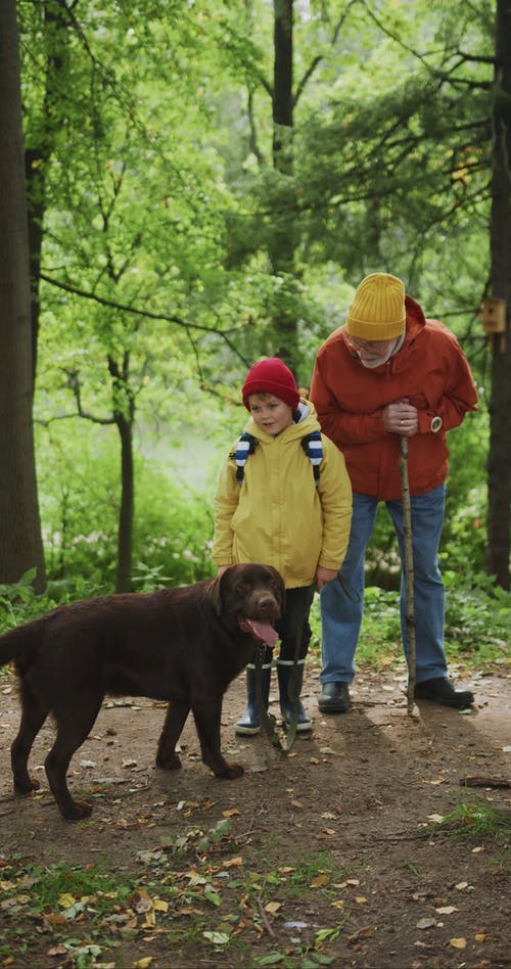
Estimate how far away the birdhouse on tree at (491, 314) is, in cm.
1014.1
